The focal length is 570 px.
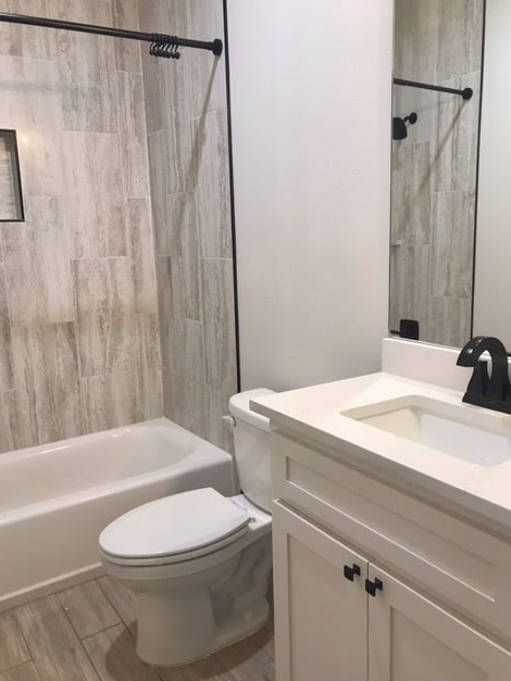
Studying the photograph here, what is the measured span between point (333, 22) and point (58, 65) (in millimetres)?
1494

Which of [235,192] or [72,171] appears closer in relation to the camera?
[235,192]

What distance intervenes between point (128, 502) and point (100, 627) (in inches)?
18.2

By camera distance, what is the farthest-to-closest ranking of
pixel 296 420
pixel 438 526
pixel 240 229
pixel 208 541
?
pixel 240 229 > pixel 208 541 > pixel 296 420 > pixel 438 526

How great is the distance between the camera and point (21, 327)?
8.77 feet

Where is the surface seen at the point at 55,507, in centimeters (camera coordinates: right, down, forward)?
(-75, 63, 216)

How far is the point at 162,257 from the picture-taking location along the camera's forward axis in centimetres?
289

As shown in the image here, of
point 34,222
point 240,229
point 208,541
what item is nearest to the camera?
point 208,541

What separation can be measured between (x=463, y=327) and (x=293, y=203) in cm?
76

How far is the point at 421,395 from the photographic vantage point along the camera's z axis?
4.62ft

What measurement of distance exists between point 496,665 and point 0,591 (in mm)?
1860

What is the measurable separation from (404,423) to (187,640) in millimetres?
1060

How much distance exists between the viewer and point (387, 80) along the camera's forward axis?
155 cm

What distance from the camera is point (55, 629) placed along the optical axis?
2.02 meters

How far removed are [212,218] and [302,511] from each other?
145 centimetres

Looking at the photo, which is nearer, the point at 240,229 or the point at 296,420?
the point at 296,420

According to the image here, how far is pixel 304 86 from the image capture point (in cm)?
181

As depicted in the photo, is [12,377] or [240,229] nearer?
[240,229]

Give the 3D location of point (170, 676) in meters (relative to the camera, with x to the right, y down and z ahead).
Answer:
(-0.27, 1.05, 1.79)

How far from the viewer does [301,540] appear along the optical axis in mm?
1295

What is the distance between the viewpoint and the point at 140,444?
9.64ft

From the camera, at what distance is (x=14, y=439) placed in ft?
8.94

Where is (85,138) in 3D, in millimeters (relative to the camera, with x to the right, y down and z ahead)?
(-805, -957, 2708)
